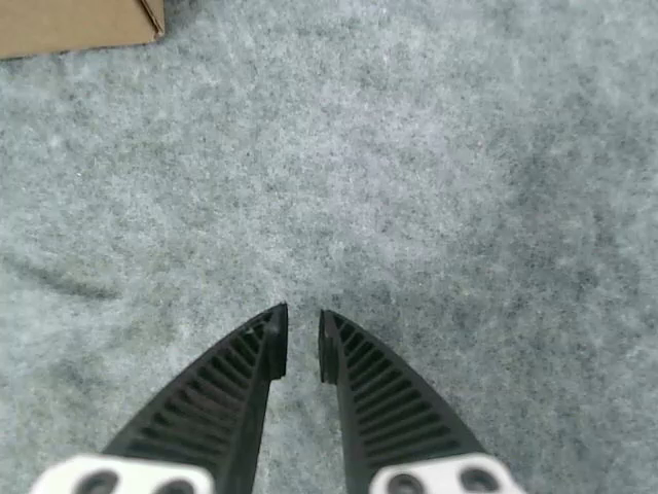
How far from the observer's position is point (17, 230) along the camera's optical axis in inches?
6.02

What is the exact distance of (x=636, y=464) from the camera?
0.135m

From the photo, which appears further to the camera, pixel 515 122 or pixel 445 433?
pixel 515 122

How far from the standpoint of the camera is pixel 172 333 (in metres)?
0.146

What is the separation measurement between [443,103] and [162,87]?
3.76 inches

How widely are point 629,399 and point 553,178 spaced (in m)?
0.070

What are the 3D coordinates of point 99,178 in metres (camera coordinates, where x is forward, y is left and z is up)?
(0.155, 0.075, 0.022)

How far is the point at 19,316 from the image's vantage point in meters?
0.148

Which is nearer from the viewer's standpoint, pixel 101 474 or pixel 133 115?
pixel 101 474

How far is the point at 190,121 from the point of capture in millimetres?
158

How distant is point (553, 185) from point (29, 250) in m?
0.171

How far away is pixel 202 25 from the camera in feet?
0.537

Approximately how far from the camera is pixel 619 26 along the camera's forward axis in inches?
6.23

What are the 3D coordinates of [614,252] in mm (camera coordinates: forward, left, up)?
(146, -90, -2)

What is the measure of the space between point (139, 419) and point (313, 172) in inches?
3.65

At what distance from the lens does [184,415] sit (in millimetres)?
89

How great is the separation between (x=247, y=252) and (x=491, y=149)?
0.283ft

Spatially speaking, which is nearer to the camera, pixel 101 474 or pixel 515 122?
pixel 101 474

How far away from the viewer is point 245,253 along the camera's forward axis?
0.490 ft

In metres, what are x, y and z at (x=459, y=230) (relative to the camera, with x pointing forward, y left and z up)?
(0.148, -0.043, 0.005)

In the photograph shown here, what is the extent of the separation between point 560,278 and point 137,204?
137 millimetres
